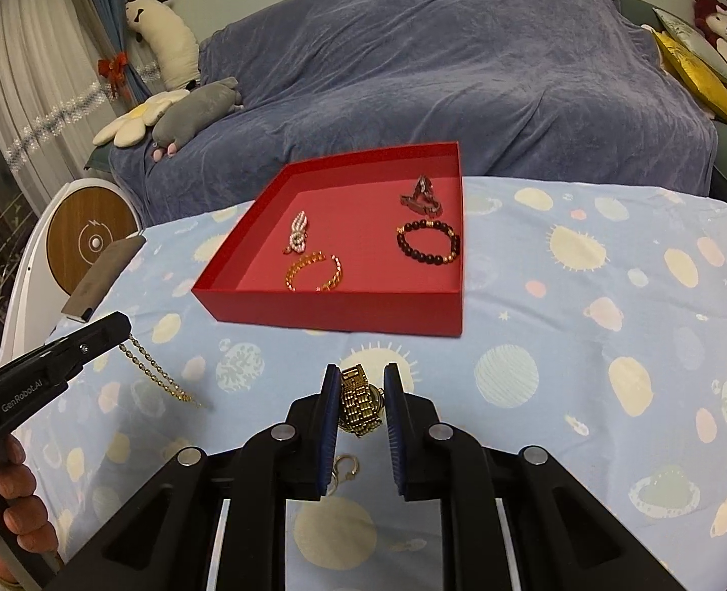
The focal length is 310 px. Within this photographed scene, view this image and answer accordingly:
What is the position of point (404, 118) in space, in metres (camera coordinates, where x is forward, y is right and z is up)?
(0.685, 0.103, 0.442)

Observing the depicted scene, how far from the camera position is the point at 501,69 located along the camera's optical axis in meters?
0.716

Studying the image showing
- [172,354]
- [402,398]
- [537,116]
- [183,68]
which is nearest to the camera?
[402,398]

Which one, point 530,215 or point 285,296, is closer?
point 285,296

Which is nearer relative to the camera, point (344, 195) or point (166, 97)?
point (344, 195)

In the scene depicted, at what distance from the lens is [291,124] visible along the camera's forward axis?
78.5cm

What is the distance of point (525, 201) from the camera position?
1.013ft

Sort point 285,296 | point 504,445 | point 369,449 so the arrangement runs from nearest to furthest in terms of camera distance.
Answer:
point 504,445 → point 369,449 → point 285,296

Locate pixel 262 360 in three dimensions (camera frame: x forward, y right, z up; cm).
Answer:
(25.1, -8.5, -5.5)

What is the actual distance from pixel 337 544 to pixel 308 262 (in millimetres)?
258

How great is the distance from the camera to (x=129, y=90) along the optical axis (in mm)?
1036

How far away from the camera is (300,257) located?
332mm

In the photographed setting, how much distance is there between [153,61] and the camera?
1.175 m

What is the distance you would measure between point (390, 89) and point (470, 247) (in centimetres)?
69.8

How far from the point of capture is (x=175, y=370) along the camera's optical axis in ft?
0.869

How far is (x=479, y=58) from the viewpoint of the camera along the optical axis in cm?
76.9

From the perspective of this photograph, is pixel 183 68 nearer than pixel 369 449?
No

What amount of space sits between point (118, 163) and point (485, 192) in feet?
4.481

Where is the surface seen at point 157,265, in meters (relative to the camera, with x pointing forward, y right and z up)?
(0.415, -0.327, 0.047)

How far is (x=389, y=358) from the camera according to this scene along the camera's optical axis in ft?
0.740

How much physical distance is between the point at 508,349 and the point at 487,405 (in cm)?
4.5

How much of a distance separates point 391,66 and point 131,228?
118.7 centimetres

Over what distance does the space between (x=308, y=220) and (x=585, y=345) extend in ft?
1.072
